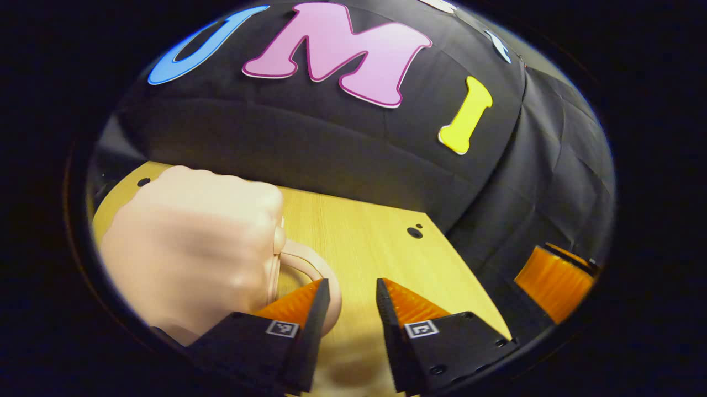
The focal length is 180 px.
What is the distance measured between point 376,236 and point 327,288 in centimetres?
31.1

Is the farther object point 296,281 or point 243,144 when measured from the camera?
point 243,144

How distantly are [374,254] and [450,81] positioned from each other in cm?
52.8

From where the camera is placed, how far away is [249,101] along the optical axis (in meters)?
0.263

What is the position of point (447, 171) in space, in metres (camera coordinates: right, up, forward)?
(0.296, 0.116, 0.530)

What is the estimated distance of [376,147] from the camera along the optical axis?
430 millimetres

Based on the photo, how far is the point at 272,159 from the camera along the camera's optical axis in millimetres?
403

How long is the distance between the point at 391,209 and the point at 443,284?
0.319m

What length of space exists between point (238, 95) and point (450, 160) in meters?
0.610

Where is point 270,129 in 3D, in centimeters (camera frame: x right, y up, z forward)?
(-19.2, 18.4, 33.5)

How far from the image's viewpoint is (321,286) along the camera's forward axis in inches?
4.56

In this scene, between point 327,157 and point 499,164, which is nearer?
point 327,157

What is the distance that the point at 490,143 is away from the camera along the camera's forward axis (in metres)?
0.481

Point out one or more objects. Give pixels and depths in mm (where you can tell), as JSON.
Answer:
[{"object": "pale pink suitcase", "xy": [193, 248]}, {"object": "wooden table", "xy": [375, 231], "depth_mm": 438}]

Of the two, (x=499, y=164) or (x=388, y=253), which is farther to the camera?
(x=499, y=164)

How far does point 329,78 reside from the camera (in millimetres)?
273

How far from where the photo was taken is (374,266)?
0.334 metres

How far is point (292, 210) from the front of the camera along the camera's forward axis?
39.9 centimetres
